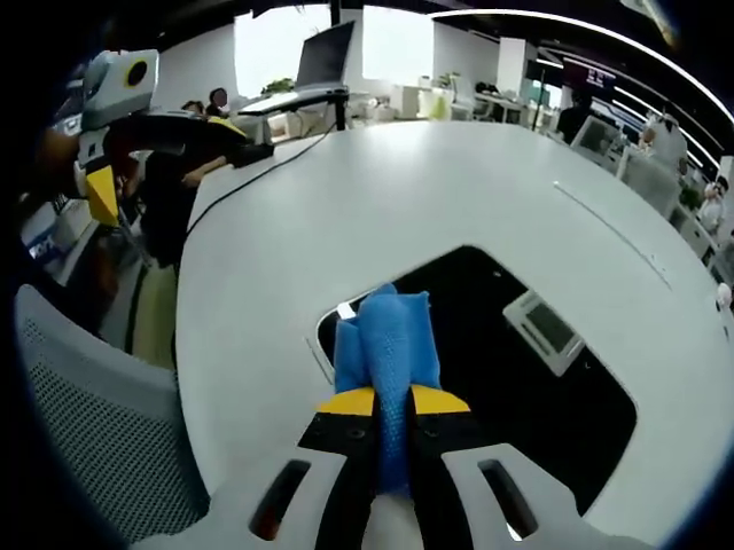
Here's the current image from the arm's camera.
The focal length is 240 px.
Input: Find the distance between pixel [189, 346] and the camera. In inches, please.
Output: The camera is separated from pixel [189, 346] by 5.7 inches.
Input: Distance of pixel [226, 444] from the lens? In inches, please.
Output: The camera is separated from pixel [226, 444] by 4.0 inches.
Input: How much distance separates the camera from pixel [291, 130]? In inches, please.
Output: Pixel [291, 130] appears at a camera distance of 111.6 inches.
